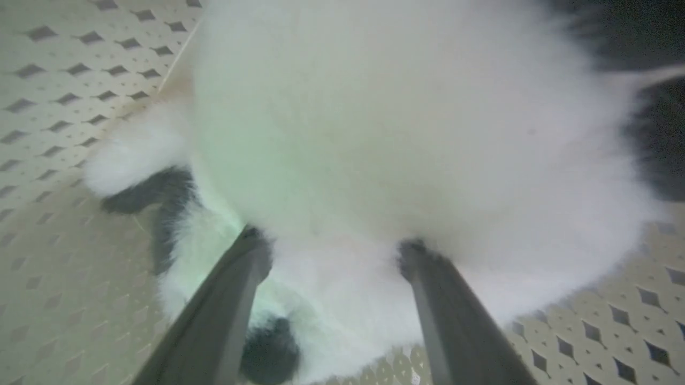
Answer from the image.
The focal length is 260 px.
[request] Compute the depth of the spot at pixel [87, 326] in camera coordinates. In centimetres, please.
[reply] approximately 11.8 cm
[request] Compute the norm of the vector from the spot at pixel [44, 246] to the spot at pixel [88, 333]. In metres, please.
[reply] approximately 0.046 m
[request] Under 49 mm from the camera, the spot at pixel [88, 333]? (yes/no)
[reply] no
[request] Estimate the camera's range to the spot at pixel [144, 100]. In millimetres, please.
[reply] approximately 133 mm
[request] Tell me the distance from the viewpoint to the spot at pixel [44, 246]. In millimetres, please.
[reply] approximately 117 mm
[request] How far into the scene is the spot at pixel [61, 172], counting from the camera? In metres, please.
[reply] approximately 0.120 m
